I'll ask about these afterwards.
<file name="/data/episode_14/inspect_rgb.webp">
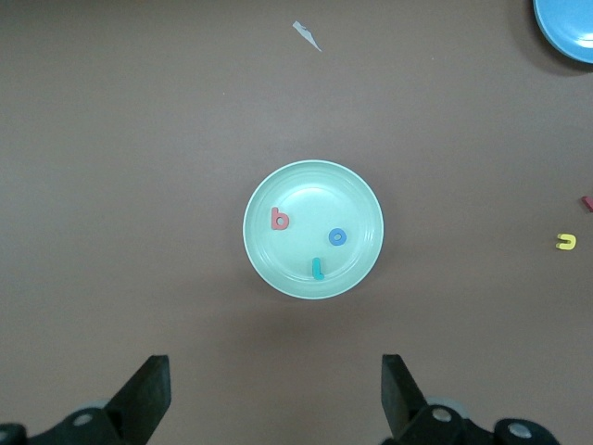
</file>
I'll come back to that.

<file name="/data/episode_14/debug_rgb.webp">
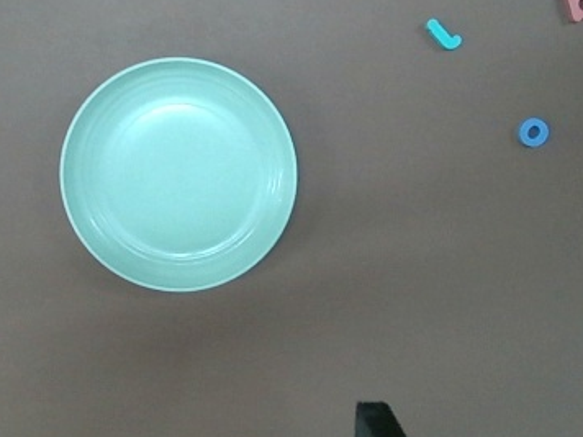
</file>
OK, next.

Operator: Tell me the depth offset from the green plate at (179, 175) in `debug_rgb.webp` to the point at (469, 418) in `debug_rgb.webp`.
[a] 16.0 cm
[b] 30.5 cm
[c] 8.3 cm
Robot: c
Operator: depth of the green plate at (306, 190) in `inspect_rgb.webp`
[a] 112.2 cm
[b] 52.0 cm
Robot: b
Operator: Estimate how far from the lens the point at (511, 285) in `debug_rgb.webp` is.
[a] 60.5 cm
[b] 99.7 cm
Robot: a
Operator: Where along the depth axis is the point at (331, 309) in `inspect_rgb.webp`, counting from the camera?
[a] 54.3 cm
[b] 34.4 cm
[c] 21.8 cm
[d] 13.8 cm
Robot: a
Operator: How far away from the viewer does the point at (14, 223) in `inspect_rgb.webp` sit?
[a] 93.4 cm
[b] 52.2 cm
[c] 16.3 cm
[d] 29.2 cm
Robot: b
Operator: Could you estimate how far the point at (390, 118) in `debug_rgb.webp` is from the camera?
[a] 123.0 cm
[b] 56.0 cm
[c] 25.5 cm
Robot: b
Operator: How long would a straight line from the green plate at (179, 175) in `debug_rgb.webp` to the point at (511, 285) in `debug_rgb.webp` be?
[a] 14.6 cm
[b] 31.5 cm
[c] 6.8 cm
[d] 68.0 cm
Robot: b
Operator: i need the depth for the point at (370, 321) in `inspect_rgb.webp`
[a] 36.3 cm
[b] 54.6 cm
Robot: b
